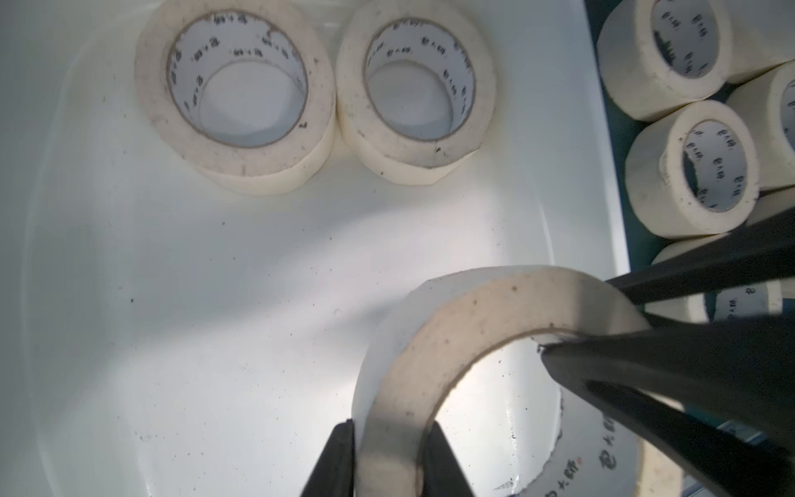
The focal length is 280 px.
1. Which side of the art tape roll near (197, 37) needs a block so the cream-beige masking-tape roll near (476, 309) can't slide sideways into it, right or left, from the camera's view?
right
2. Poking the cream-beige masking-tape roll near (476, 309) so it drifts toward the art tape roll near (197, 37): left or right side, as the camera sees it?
right
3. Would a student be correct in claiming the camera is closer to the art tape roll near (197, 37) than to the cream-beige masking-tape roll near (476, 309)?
no
